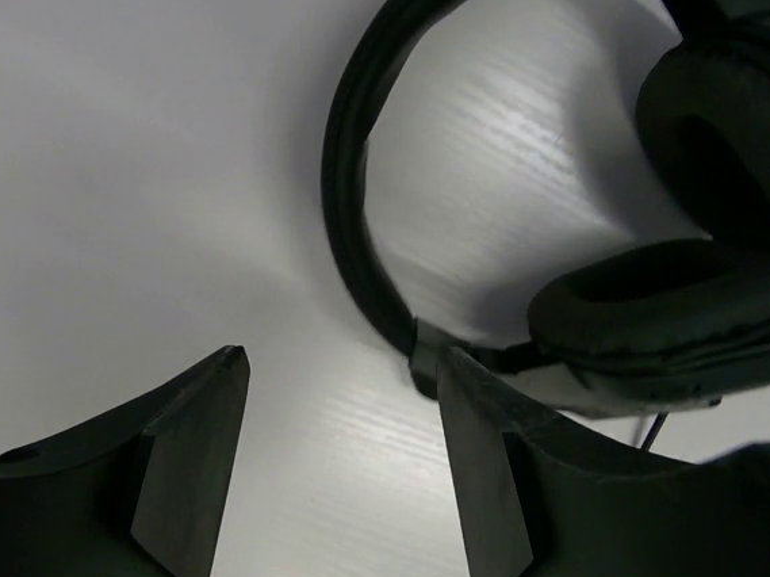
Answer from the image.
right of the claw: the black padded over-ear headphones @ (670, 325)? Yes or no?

yes

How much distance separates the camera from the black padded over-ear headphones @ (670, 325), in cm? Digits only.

15.6

